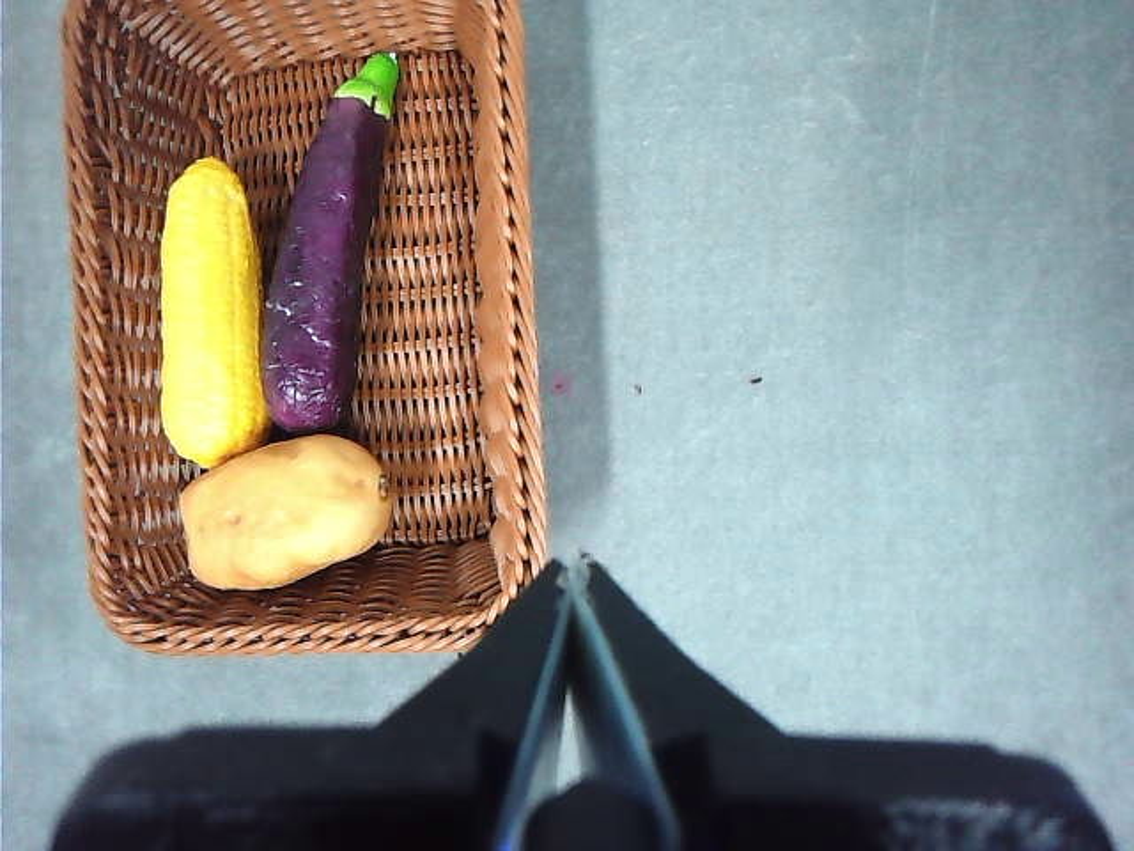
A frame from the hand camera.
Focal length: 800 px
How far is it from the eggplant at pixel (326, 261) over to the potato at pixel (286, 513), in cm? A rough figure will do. Around 10 cm
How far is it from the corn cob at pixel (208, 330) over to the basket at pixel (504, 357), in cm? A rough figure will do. Around 13 cm
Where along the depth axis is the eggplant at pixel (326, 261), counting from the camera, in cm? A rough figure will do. Around 33 cm
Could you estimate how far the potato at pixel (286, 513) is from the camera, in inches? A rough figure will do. Around 12 in
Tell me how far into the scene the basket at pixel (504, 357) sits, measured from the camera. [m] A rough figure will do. Around 0.30 m
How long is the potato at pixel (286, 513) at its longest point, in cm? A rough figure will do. Around 9 cm
